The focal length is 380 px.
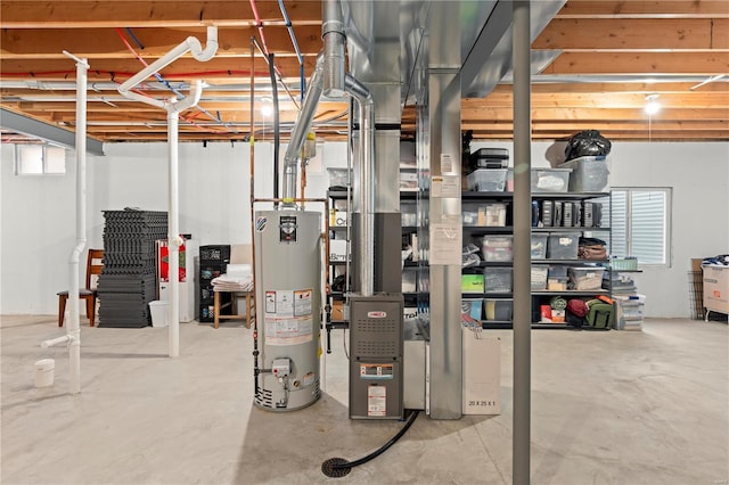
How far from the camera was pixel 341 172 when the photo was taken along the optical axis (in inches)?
193

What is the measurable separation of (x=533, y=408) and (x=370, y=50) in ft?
8.88

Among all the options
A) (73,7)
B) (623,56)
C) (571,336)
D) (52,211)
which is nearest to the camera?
(73,7)

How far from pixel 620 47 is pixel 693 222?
4303 millimetres

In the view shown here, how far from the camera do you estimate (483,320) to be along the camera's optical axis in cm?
507

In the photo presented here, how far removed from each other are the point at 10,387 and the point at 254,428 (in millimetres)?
2216

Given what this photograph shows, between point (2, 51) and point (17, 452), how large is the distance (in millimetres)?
2992

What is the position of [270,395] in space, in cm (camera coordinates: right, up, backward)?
(-66, -108, -266)

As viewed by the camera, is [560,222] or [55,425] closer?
[55,425]

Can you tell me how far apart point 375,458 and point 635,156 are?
19.6 feet

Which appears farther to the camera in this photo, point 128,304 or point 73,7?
point 128,304

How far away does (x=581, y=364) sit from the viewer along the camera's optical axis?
144 inches

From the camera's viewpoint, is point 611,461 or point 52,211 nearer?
point 611,461

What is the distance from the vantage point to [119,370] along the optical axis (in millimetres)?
3404

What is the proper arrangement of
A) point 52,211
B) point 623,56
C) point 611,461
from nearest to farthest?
point 611,461
point 623,56
point 52,211

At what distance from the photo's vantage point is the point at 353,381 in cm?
251

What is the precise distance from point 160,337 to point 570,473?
4.32 m

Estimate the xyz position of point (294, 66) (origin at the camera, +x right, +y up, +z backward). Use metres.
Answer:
(-0.64, 1.60, -3.42)

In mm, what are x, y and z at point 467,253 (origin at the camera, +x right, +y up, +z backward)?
(1353, -142, -4938)

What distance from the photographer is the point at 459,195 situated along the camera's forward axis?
255 centimetres

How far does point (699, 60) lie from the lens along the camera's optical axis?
3354 millimetres

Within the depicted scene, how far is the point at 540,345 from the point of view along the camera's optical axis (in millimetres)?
4320

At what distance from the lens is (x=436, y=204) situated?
2.57 meters
